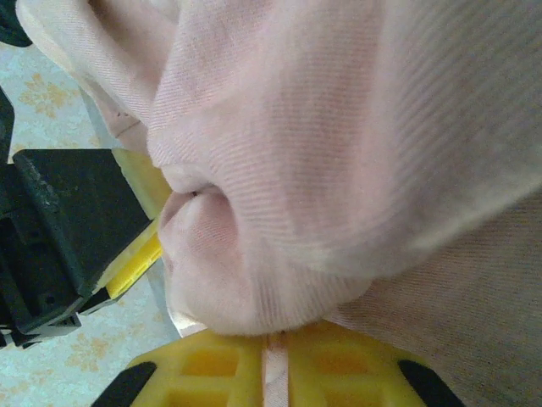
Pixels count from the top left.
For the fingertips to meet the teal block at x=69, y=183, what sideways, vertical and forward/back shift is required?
I don't see the teal block anywhere in the frame.
